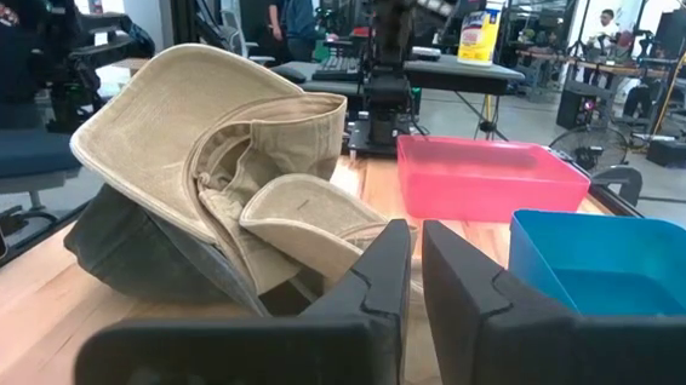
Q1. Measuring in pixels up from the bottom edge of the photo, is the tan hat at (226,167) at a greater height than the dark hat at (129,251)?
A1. yes

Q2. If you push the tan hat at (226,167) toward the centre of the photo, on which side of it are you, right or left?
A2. left

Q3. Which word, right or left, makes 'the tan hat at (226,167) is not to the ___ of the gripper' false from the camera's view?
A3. left

